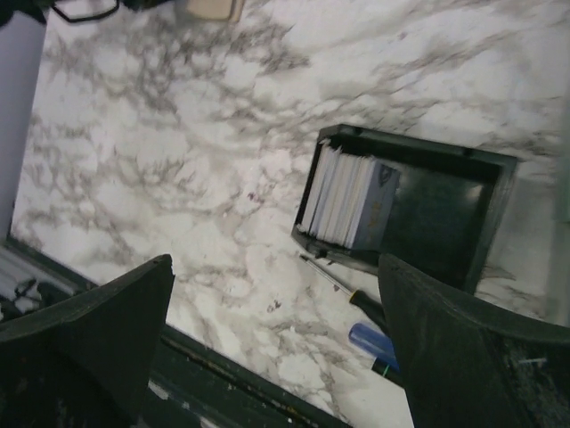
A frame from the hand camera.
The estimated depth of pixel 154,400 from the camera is 50.3 cm.
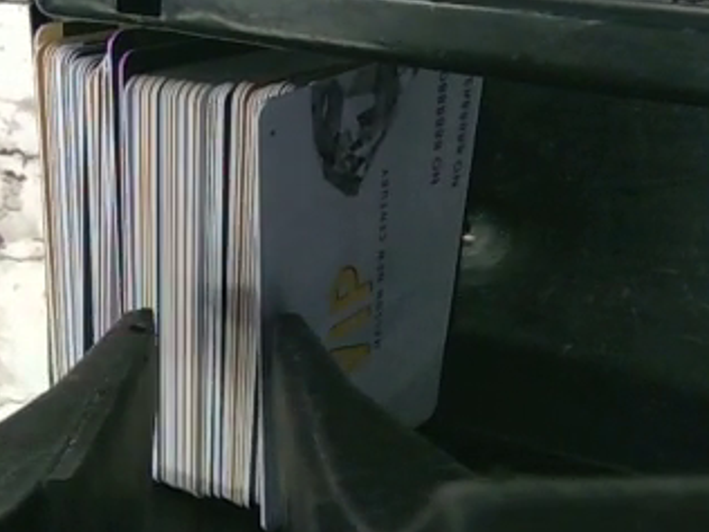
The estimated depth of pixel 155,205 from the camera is 14.7 cm.
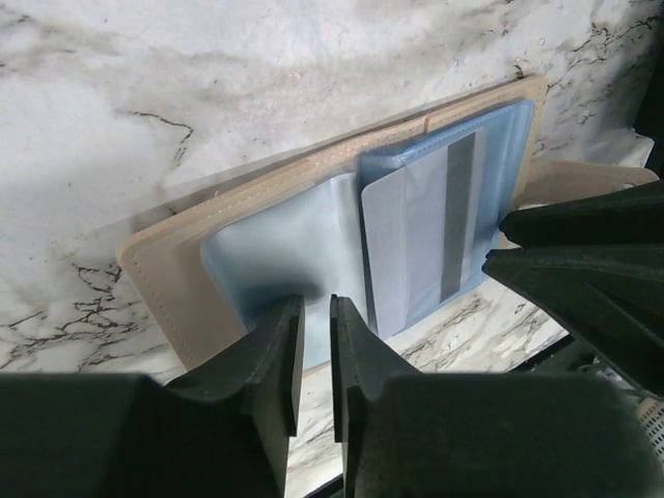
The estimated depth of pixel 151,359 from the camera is 13.7 cm.
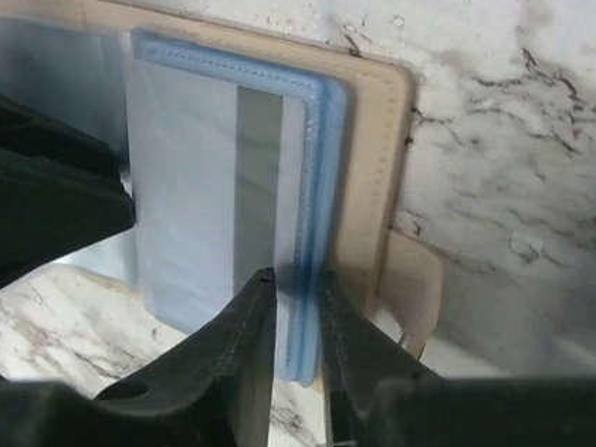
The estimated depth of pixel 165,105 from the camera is 15.1 cm.
